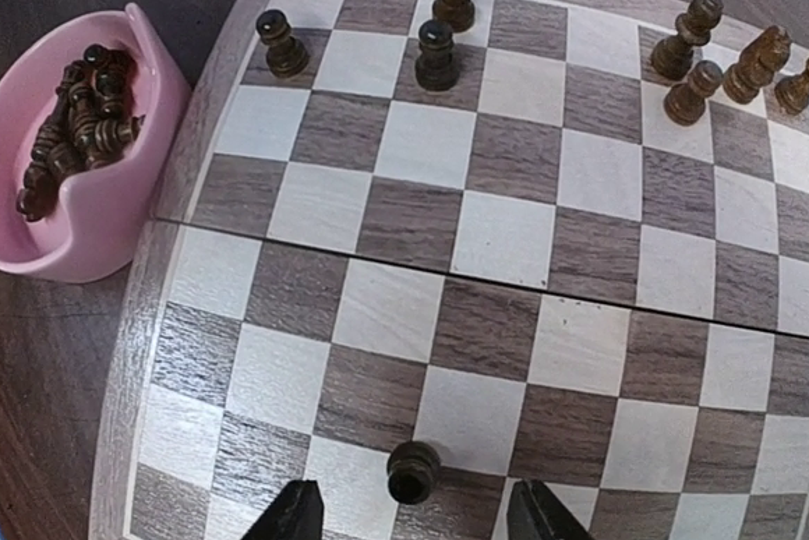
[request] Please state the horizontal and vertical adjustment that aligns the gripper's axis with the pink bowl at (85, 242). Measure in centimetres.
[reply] The in-plane displacement from the gripper axis to the pink bowl at (85, 242) amounts to 11.9 cm to the left and 3.2 cm up.
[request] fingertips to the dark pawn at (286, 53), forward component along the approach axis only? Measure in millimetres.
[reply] The axial distance from the jaws to the dark pawn at (286, 53) is 112 mm.
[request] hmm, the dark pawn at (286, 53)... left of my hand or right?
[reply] Aligning the TCP with the dark pawn at (286, 53) requires a shift to the left.
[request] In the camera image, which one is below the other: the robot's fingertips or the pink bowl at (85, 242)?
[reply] The robot's fingertips appear below the pink bowl at (85, 242) in the camera image.
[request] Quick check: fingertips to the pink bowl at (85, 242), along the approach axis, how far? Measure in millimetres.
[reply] Ignoring sideways offset, the pink bowl at (85, 242) is ahead of the fingertips along the approach axis by 72 mm.
